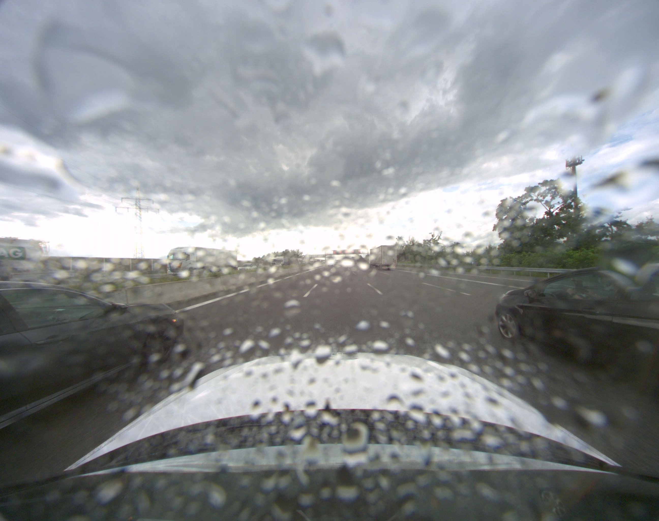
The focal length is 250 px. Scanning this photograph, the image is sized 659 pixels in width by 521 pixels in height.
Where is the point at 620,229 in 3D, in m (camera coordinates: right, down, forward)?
(27.46, -2.75, 23.61)

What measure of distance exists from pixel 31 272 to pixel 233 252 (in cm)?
3320

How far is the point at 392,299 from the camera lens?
9.89m

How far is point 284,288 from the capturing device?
14.4 m

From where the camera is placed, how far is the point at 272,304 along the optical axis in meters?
9.05

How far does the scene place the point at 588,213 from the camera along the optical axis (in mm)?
26429

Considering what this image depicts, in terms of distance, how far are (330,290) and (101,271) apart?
44.3 meters

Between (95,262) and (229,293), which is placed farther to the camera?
(95,262)

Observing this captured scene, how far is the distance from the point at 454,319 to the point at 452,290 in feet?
21.4

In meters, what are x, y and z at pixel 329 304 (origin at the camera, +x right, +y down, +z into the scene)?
(-0.16, 1.62, 8.92)

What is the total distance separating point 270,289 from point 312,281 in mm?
6327

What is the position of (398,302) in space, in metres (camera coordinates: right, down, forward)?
(2.34, 1.57, 8.98)

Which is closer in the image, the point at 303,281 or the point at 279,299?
the point at 279,299

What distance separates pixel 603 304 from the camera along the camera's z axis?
9.38 ft

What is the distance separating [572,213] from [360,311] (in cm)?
4188

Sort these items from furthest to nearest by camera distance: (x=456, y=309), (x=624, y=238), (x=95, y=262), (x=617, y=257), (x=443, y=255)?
(x=443, y=255) → (x=95, y=262) → (x=624, y=238) → (x=617, y=257) → (x=456, y=309)

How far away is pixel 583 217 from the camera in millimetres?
25696

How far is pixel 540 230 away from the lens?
31.7 metres

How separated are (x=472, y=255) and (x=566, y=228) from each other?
14.5 m

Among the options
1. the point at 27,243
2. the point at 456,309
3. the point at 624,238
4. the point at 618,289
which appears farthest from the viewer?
the point at 624,238

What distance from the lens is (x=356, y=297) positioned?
35.4 ft

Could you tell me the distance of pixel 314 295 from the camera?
11195 mm

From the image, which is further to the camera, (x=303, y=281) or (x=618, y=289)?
(x=303, y=281)
